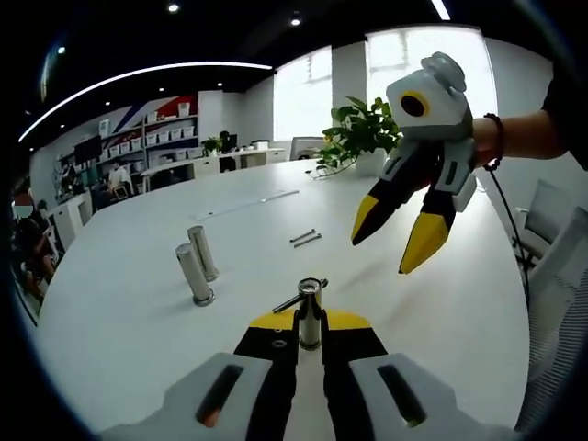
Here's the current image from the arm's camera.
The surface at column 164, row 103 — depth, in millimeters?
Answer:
3403 millimeters
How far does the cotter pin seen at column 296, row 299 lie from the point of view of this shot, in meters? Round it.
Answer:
0.11 meters
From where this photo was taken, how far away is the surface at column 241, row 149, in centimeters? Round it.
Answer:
349 centimeters
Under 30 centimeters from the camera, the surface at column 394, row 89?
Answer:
yes
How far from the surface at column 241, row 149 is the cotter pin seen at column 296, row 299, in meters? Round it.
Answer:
3.92 meters
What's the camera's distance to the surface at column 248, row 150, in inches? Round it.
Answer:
131 inches
